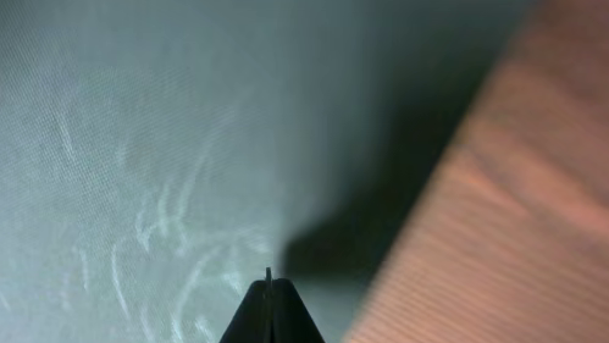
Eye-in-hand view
measured depth of the surface at (515, 205) (millimeters) ... 176
measured depth of the surface at (435, 216) (millimeters) ... 181
measured depth of the surface at (482, 115) (millimeters) ... 168
measured depth of the surface at (598, 39) (millimeters) ... 158
measured depth of the surface at (21, 331) (millimeters) ... 211
measured depth of the surface at (497, 202) (millimeters) ... 177
dist the surface at (497, 202) to the surface at (529, 250) (millimeters) ... 27
the surface at (529, 250) z-depth (millimeters) ... 181
